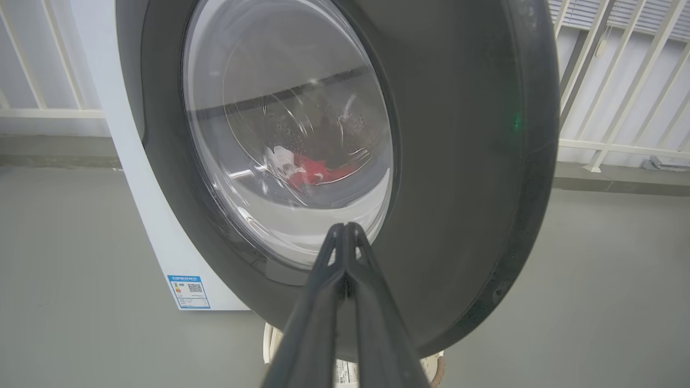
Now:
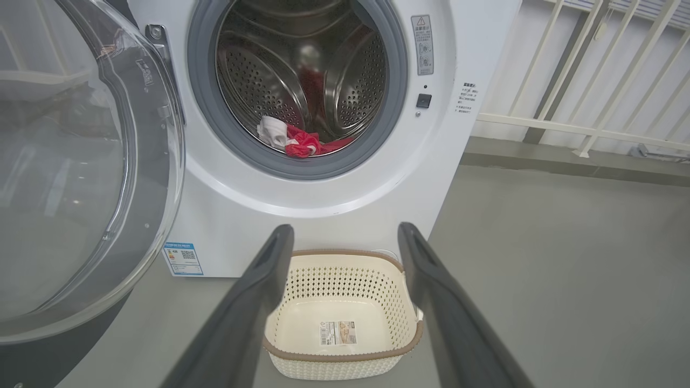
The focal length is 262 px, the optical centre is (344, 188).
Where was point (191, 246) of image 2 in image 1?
[197, 278]
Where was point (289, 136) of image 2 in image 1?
[296, 164]
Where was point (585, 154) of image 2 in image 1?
[597, 169]
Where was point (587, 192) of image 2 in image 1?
[603, 208]
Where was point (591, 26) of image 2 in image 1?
[591, 44]
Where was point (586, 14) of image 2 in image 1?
[585, 32]
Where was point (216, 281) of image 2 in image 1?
[223, 313]
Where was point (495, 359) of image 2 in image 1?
on the gripper
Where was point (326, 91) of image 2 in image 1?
[331, 120]
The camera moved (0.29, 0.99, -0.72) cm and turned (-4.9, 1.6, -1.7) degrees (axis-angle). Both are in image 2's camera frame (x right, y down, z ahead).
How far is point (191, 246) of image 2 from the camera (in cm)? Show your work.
Match in image 1: (197, 278)
Lens distortion: small
Corrected for the turn = (197, 278) rotated by (4.9, -1.6, 1.7) degrees = (189, 250)
Parallax in y = 250 - 246 = 4 px, too small to triangulate
Estimated depth ≈ 55.1 cm
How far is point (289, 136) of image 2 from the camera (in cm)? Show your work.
Match in image 1: (296, 164)
Lens distortion: small
Corrected for the turn = (296, 164) rotated by (4.9, -1.6, 1.7) degrees = (289, 139)
Parallax in y = 139 - 136 = 3 px, too small to triangulate
Estimated depth ≈ 55.6 cm
